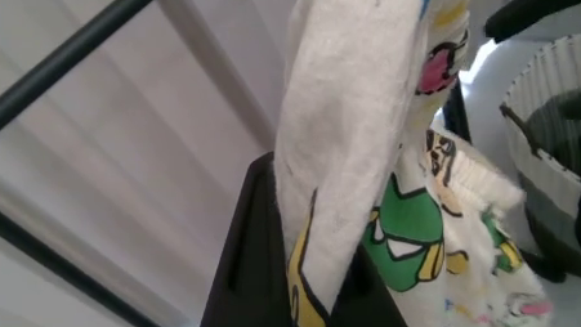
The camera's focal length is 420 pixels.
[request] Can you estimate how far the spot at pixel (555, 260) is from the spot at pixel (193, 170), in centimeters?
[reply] 94.1
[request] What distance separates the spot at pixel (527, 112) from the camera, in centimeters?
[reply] 110.3
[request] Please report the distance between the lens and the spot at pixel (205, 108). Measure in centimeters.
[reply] 100.6
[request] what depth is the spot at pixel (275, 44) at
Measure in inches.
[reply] 42.4
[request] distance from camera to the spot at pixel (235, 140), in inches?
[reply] 43.3
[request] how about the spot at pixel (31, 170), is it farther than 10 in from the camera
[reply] yes
